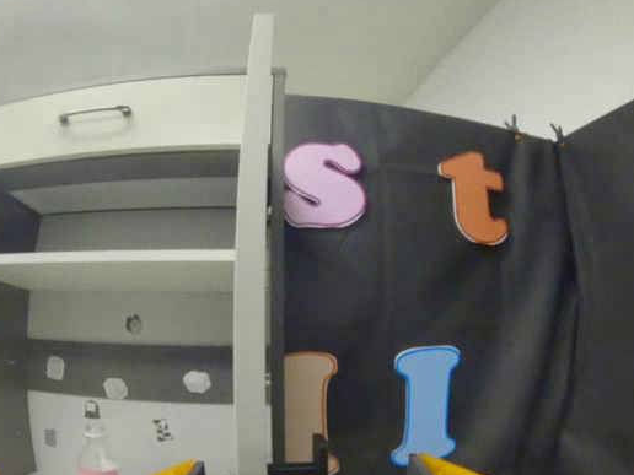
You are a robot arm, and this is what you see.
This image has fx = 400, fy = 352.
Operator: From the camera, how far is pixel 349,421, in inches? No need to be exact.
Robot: 27
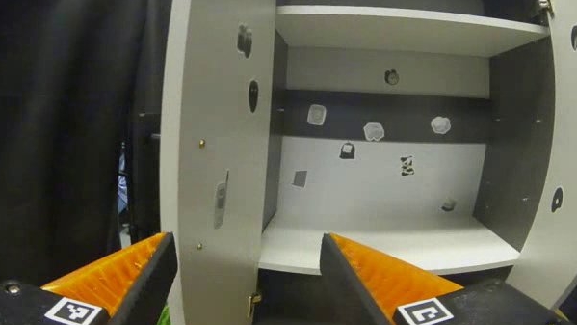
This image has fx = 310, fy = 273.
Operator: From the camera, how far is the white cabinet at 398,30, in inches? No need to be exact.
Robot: 18
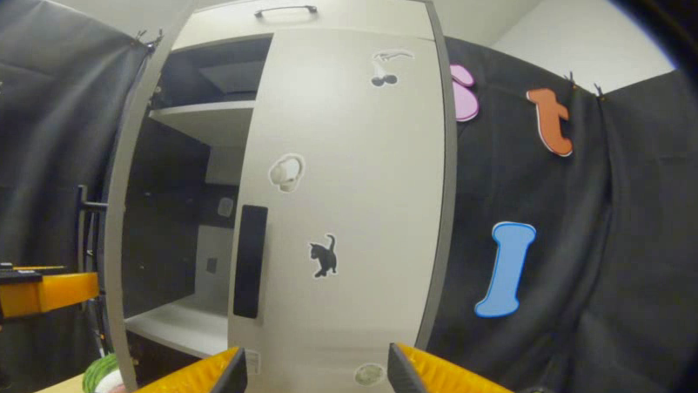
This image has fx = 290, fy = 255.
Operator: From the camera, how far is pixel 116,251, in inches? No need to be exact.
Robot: 14
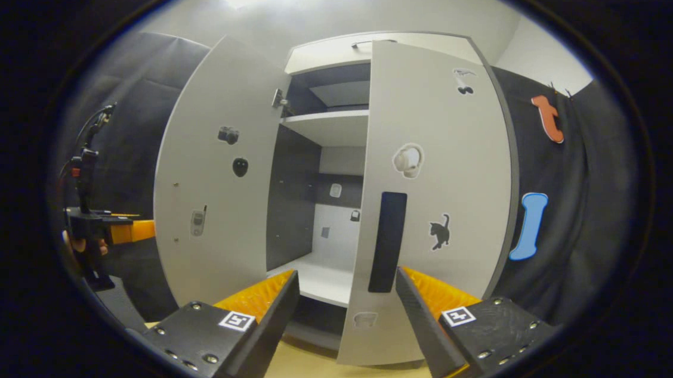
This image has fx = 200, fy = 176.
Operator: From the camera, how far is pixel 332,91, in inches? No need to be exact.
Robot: 22
